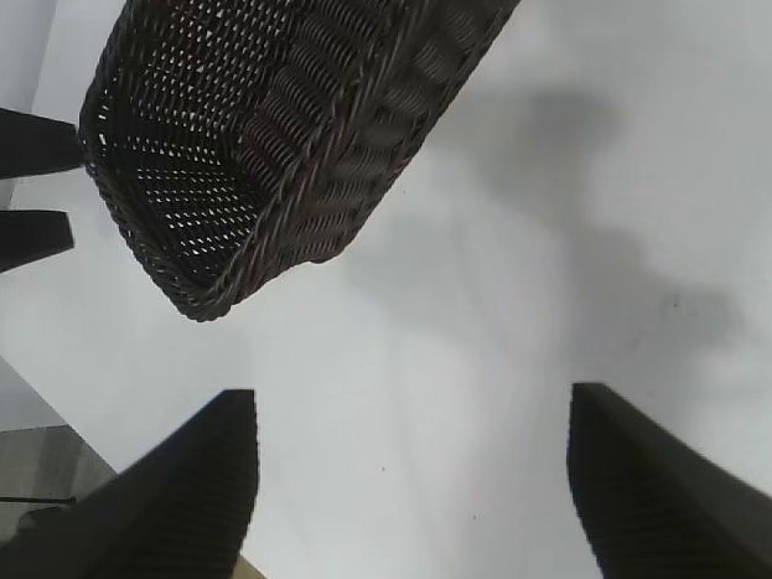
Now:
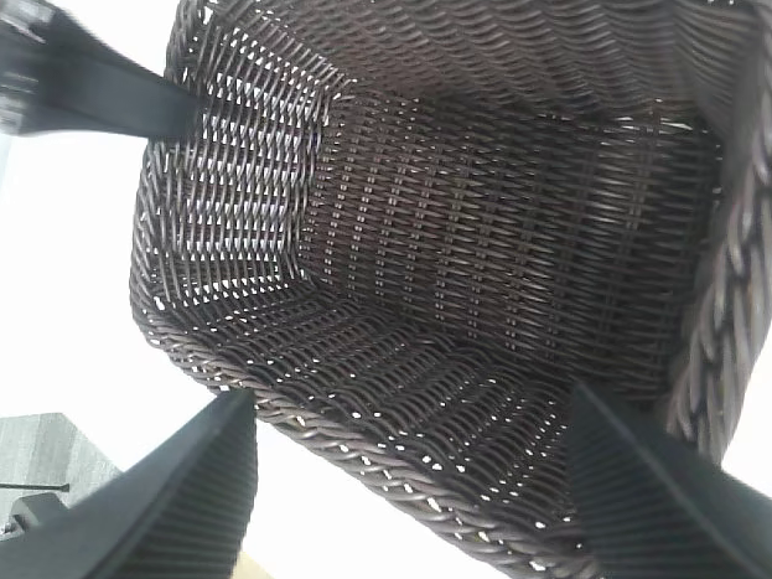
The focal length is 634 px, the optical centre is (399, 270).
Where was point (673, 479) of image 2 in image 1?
on the gripper
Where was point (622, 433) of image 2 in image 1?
on the gripper
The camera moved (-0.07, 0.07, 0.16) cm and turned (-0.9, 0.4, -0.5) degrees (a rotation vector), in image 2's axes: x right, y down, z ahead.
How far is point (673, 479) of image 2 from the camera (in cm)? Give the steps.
Match in image 1: it moves with the camera, so can't triangulate
Depth: about 8.4 cm
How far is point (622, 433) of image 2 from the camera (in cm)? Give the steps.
Match in image 1: it moves with the camera, so can't triangulate
Depth: about 9.7 cm
